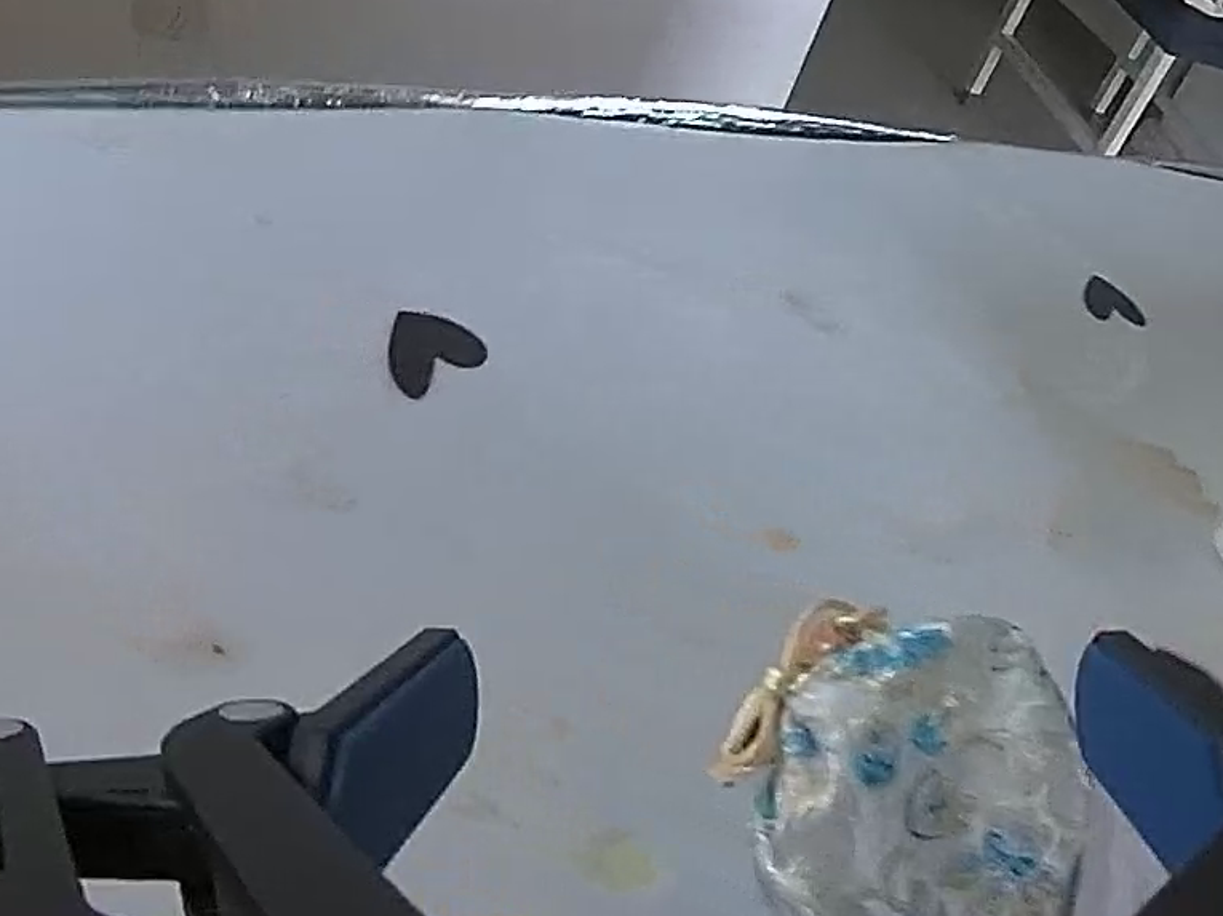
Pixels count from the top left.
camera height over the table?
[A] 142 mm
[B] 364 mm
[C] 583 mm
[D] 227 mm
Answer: [D]
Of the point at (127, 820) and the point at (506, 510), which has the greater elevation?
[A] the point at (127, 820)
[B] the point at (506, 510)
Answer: [A]
